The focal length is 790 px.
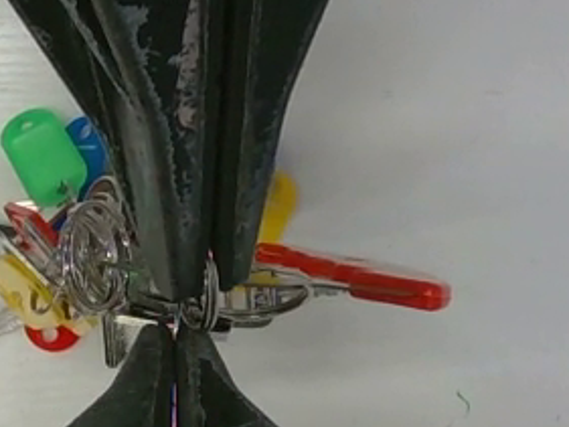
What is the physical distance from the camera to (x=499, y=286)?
32.2cm

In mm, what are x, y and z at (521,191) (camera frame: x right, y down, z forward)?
(92, -8, 326)

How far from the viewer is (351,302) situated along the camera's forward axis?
0.31 meters

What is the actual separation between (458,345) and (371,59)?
0.12 meters

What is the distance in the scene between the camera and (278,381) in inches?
11.77

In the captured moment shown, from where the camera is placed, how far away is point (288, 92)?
10.5 cm

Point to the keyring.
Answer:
(349, 286)

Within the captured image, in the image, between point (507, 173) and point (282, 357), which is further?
point (507, 173)

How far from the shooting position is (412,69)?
0.32m

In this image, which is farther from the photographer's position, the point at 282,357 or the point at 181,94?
the point at 282,357

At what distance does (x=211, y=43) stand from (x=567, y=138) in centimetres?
26.7

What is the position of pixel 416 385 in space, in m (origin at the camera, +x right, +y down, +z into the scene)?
(0.050, 0.067, 0.313)

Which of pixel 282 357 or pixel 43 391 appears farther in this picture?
pixel 282 357

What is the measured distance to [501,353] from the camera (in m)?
0.32

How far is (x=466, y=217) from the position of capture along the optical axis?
0.32m

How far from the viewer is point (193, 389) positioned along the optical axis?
0.347ft

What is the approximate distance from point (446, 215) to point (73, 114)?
148 millimetres

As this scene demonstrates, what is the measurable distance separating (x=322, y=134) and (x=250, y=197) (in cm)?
19.3
